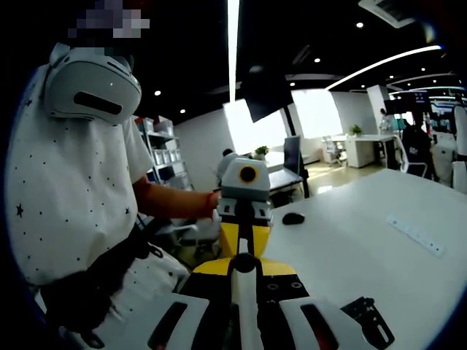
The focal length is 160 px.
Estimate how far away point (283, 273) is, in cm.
8.1
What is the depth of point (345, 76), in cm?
298.4
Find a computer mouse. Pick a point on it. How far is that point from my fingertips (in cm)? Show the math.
Where the fingertips would meet: pixel (245, 257), depth ≈ 12.5 cm
Computer mouse: pixel (290, 218), depth ≈ 64.2 cm
Ahead = object depth − fingertip depth = 64.2 − 12.5 = 51.7 cm
Right of the fingertips ≈ 21.2 cm
Down from the fingertips ≈ 7.4 cm
Straight-line distance = √(ahead² + right² + down²) = √(51.7² + 21.2² + 7.4²) = 56.4 cm
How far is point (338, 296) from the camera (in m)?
0.245
